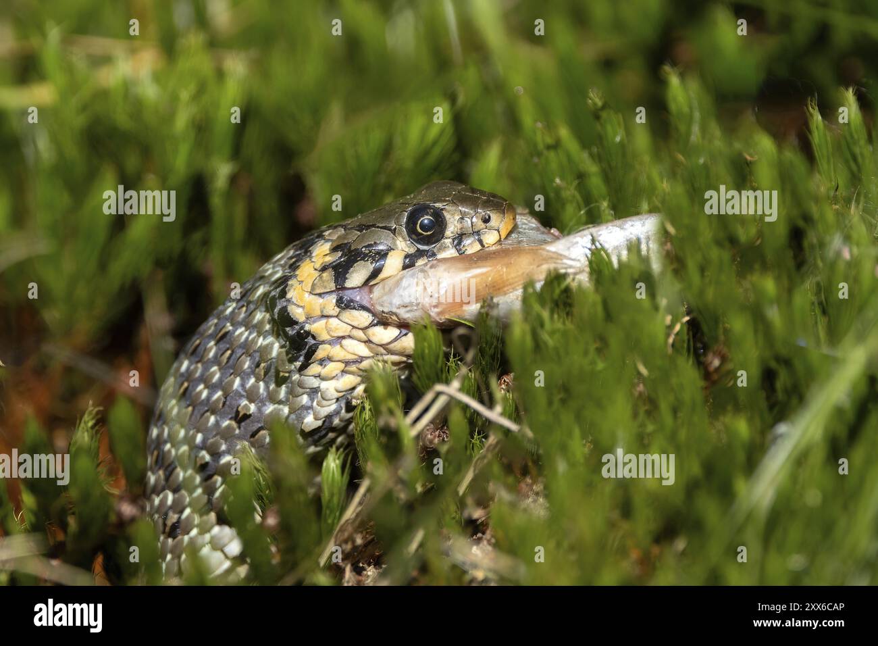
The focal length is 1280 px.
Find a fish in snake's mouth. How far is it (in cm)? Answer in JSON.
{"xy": [500, 271], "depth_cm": 18.5}
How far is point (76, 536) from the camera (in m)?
0.201
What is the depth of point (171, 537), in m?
0.207
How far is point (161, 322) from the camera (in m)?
0.254
